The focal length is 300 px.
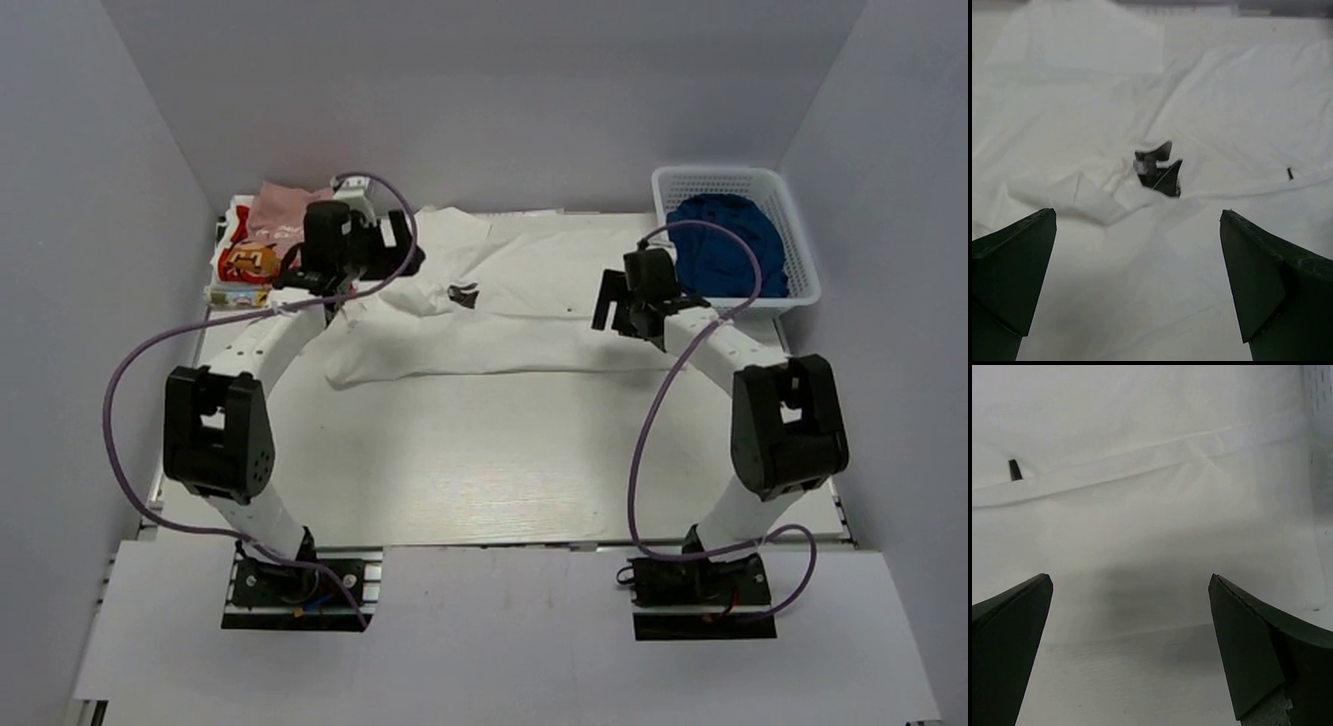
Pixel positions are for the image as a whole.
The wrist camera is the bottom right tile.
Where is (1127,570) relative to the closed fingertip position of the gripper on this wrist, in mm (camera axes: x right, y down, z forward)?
(-7, 0, 67)

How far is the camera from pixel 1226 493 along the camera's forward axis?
0.207 m

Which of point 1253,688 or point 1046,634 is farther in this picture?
point 1046,634

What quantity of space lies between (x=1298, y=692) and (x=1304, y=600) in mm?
166

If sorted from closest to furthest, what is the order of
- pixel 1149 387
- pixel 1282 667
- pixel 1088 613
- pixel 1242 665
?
pixel 1282 667
pixel 1242 665
pixel 1149 387
pixel 1088 613

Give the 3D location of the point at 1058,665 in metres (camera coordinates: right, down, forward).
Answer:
(-0.074, 0.095, 0.227)

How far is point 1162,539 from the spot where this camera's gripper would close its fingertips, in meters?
0.070

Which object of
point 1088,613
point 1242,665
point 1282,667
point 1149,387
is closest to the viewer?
point 1282,667

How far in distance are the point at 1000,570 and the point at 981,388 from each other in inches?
5.15

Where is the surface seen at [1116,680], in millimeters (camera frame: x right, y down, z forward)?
(-28, 106, 227)

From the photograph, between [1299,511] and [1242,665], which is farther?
[1299,511]

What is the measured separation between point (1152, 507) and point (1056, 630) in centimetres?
12.0

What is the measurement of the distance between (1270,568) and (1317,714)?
0.157 metres

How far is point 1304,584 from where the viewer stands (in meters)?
0.213

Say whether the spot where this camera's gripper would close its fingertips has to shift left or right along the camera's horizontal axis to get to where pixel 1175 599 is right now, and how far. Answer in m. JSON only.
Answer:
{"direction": "right", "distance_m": 0.028}

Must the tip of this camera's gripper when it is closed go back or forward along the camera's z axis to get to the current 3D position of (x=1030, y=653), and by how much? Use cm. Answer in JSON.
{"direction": "back", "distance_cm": 2.7}

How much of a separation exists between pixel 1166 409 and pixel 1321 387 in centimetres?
10.1

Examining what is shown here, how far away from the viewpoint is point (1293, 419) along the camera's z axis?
7.87 inches

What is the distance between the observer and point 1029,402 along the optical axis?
204mm

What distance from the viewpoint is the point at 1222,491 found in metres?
0.207

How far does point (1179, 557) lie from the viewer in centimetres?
21.4

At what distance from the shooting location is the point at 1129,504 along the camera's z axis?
0.210m

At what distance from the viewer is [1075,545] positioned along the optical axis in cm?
21.5

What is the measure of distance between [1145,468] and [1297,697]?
169 millimetres

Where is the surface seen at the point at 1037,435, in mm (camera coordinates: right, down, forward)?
(-82, -78, 207)

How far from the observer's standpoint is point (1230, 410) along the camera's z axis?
20.0cm

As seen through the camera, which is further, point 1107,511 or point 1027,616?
point 1107,511
